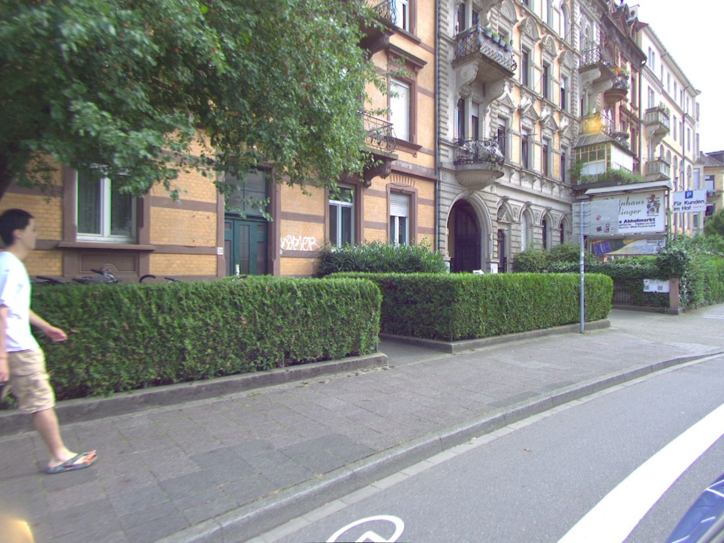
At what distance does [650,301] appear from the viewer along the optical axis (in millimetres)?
16437

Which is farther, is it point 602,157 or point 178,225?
point 602,157

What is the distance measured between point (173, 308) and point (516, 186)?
18.1 m

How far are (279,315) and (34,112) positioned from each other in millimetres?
3091

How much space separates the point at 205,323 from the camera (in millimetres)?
4847

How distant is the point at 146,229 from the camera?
30.2ft

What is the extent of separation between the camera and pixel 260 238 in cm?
1137

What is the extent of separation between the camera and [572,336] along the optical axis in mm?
9494

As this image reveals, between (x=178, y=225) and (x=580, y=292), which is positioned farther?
(x=580, y=292)

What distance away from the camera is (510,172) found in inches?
779

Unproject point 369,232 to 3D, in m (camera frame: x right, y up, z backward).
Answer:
(0.21, 1.15, -13.68)

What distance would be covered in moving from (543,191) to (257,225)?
50.4 ft

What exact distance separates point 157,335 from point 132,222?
5681mm

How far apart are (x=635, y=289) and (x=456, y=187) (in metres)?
7.59

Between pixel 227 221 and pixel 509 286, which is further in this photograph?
pixel 227 221

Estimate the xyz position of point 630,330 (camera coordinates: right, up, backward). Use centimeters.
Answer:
(661, -139, -1113)

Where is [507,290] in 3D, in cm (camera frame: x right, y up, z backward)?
(271, -34, -843)

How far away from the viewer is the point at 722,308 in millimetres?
17804

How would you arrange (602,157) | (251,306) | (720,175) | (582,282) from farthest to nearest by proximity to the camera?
1. (720,175)
2. (602,157)
3. (582,282)
4. (251,306)

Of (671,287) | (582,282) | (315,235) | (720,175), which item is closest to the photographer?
(582,282)

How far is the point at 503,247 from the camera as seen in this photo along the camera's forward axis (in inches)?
784

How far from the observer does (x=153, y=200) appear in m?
9.31

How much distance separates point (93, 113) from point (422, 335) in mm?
6912
